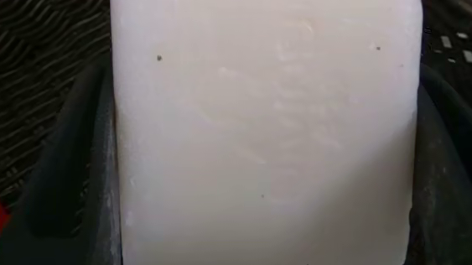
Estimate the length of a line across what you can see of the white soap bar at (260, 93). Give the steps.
Real size: about 6.3 cm
Opposite edges: (115, 96), (416, 91)
Apparent size = sqrt((416 - 115)^2 + (96 - 91)^2) = 301 px
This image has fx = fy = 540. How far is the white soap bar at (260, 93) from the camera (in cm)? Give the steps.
Distance = focal length * real size / apparent size = 540 * 6.3 / 301 = 11.3 cm
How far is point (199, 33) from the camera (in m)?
0.108
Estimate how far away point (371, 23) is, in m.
0.108
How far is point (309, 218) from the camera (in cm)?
11.5
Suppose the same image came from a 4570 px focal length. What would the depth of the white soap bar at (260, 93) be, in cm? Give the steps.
Distance = focal length * real size / apparent size = 4570 * 6.3 / 301 = 95.7 cm
